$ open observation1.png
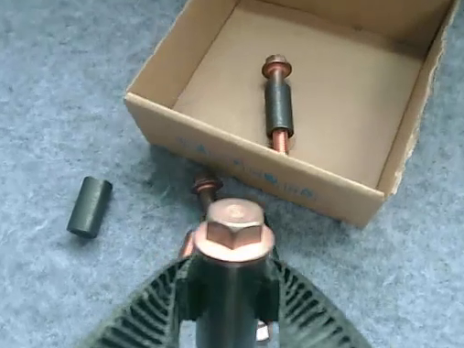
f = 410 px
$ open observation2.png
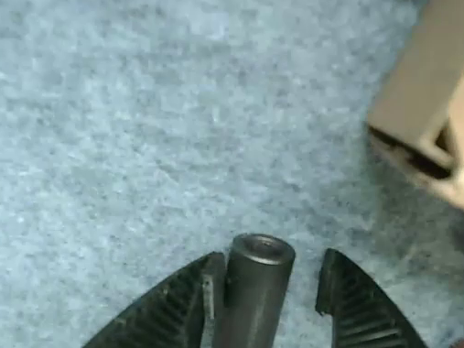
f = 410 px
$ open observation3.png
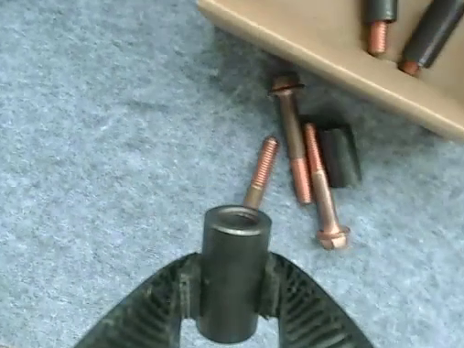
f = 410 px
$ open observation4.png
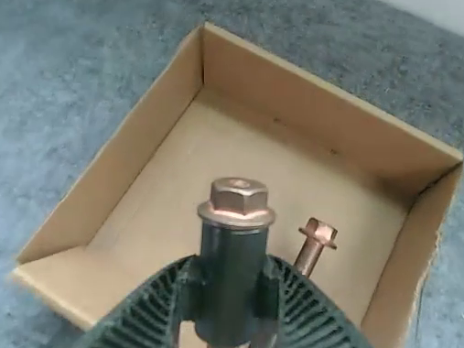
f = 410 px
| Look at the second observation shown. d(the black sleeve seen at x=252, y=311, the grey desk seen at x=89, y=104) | 0.071 m. |
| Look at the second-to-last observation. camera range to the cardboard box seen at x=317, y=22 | 0.222 m. |
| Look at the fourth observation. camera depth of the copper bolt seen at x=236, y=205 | 0.104 m. |
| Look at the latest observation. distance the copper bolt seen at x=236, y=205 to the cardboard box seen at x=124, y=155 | 0.123 m. |
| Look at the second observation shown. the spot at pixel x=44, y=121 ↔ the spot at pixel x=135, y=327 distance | 0.063 m. |
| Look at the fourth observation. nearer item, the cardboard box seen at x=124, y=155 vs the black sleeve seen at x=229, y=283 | The black sleeve. |
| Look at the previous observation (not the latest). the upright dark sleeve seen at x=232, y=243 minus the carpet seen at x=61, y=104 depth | -0.147 m. |
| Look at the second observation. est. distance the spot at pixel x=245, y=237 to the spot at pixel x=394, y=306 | 0.042 m. |
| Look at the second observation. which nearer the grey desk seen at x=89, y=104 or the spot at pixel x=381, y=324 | The spot at pixel x=381, y=324. |
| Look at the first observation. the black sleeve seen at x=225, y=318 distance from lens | 0.112 m. |
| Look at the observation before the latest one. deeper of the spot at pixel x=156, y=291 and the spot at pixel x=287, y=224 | The spot at pixel x=287, y=224. |
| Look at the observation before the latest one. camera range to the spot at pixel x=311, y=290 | 0.105 m. |
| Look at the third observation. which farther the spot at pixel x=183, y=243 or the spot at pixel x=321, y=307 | The spot at pixel x=183, y=243. |
